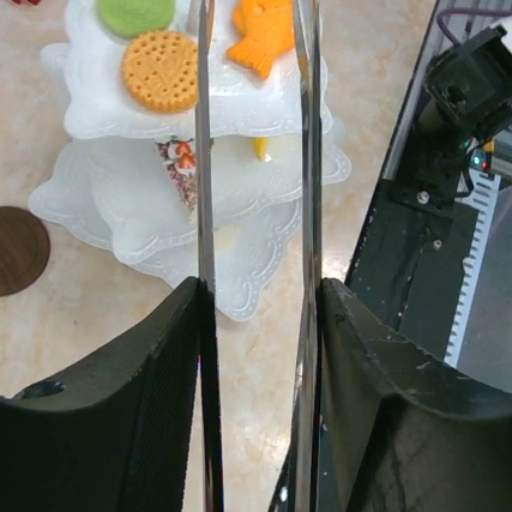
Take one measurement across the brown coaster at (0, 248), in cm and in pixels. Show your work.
True size ≈ 8.7 cm
Edges: (1, 208), (1, 295)
Size in the image = 295 - 208 = 87 px
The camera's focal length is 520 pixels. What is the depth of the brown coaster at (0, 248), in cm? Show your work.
Distance = focal length × true size / size in the image = 520 × 8.7 / 87 = 52.0 cm
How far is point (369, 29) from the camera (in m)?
0.64
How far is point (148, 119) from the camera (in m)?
0.29
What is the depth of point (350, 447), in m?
0.10
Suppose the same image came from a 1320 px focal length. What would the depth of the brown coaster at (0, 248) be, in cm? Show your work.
Distance = focal length × true size / size in the image = 1320 × 8.7 / 87 = 132.0 cm
